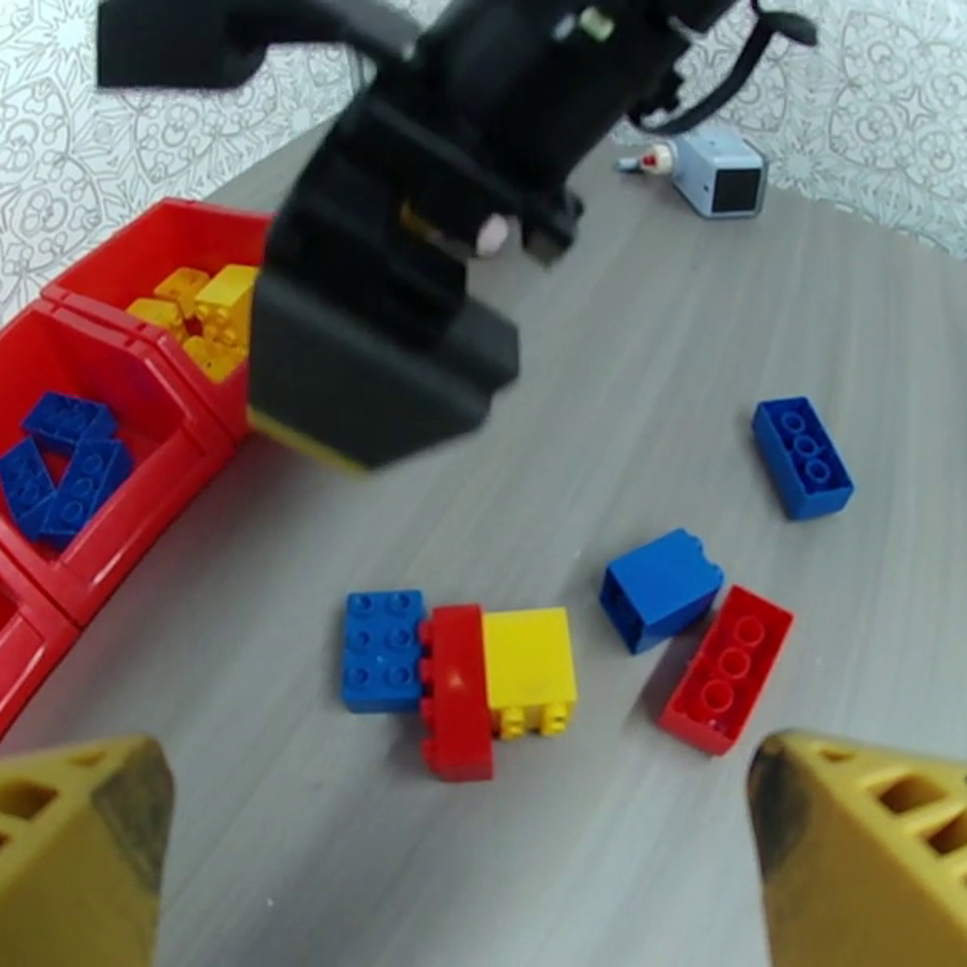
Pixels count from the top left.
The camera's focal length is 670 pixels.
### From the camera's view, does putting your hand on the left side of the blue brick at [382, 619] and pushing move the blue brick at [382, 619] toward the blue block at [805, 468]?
yes

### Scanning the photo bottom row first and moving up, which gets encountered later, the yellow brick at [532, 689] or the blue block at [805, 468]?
the blue block

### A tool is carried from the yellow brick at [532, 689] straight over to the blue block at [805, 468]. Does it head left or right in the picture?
right

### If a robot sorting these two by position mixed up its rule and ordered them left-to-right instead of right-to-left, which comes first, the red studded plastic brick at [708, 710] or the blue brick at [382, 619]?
the blue brick

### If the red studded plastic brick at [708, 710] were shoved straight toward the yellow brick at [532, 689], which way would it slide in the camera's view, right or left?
left

